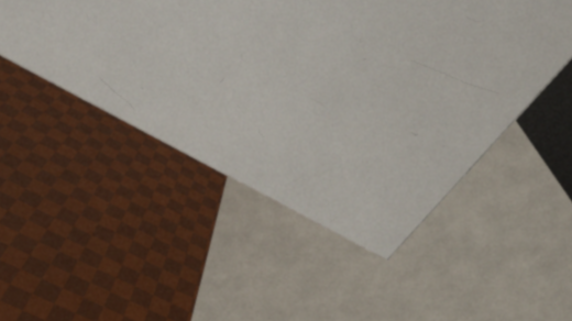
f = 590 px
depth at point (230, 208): 141 cm
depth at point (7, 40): 23 cm
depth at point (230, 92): 24 cm
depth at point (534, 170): 133 cm
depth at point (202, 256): 73 cm
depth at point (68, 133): 77 cm
